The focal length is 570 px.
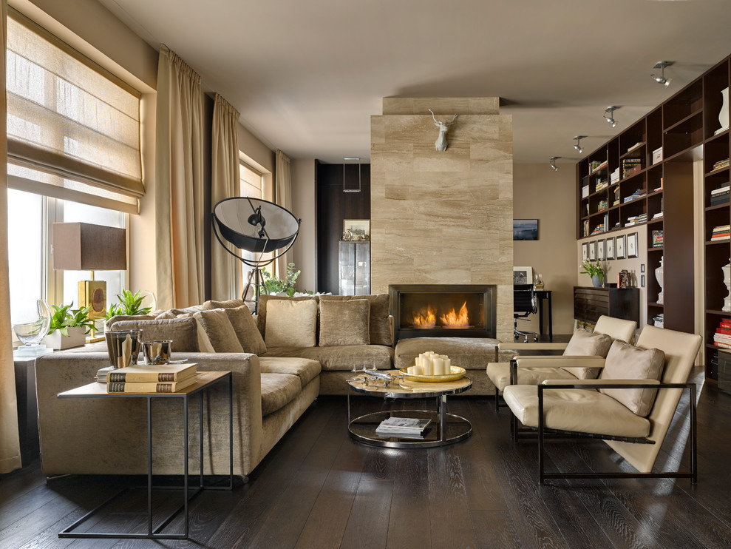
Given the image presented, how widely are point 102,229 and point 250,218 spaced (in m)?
1.84

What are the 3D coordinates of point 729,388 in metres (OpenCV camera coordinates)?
(3.12, 0.97, 4.93)

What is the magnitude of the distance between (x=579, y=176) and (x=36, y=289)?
8582mm

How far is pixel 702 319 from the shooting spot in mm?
6600

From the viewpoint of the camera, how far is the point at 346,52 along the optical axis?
4.90 metres

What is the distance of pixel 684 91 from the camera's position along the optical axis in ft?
19.3

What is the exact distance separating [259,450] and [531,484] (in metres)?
1.37

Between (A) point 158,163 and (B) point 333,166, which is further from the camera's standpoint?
(B) point 333,166

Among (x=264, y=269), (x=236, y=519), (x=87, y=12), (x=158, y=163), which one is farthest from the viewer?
(x=264, y=269)

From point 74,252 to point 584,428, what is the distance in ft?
9.28

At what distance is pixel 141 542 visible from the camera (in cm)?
219

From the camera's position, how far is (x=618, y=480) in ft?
9.36

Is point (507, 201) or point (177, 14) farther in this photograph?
point (507, 201)

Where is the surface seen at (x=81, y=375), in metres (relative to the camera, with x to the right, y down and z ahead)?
(-1.40, 0.50, 2.84)

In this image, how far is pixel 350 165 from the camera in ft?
32.4

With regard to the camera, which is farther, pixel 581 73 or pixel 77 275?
pixel 581 73

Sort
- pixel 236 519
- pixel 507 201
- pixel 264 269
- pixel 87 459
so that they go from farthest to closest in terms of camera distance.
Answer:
pixel 264 269 → pixel 507 201 → pixel 87 459 → pixel 236 519

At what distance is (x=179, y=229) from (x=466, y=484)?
132 inches

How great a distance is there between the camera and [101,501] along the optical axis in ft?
8.54

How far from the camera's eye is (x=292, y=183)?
31.6 feet

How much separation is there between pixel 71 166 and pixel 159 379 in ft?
7.33

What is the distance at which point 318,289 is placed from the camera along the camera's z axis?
31.9 feet

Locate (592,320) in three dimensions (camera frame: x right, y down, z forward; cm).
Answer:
(337, 67, 853)
